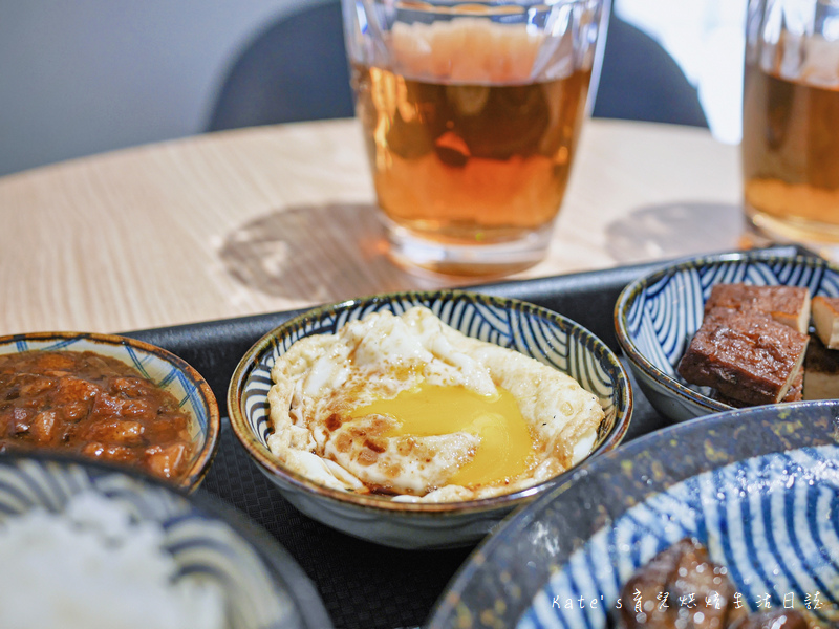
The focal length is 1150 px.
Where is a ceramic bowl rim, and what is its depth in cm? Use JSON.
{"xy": [413, 506], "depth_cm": 28.2}
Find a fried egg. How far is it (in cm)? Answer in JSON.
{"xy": [425, 410], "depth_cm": 33.5}
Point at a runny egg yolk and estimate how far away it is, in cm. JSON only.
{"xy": [469, 418], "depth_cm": 33.2}
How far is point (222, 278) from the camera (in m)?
0.45
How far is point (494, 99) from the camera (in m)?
0.40
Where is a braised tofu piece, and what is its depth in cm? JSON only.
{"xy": [745, 355], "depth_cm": 34.8}
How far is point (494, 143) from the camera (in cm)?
40.4
